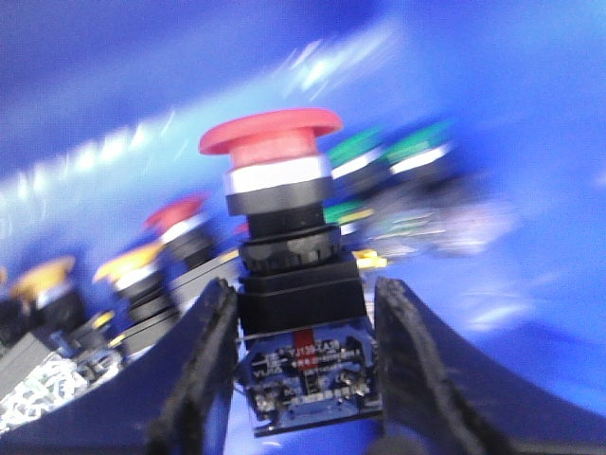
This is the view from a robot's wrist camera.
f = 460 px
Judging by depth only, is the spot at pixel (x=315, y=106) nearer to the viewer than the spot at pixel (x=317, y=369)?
no
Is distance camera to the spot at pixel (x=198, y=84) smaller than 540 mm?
yes
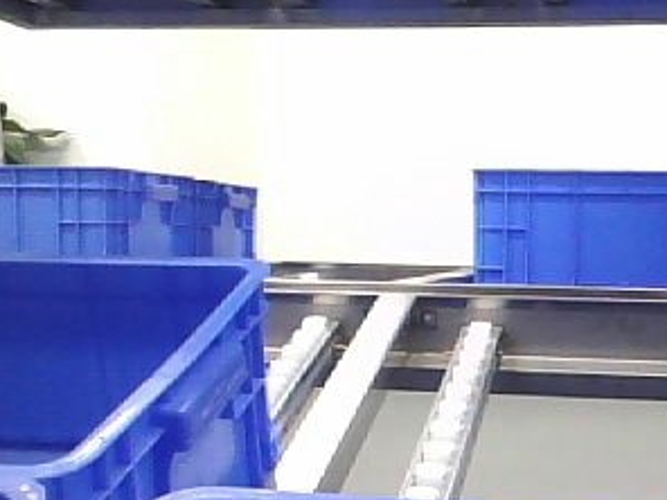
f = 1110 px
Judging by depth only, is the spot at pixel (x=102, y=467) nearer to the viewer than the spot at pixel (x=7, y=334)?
yes
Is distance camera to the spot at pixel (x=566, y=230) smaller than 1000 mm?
no
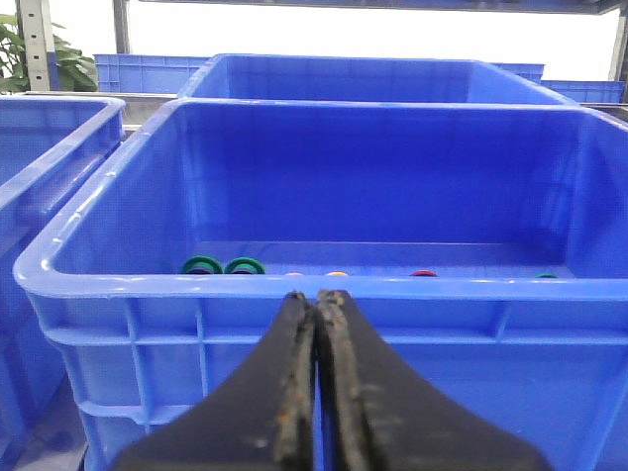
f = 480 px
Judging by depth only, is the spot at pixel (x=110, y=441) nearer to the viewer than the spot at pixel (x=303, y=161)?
yes
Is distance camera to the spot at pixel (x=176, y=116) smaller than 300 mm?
no
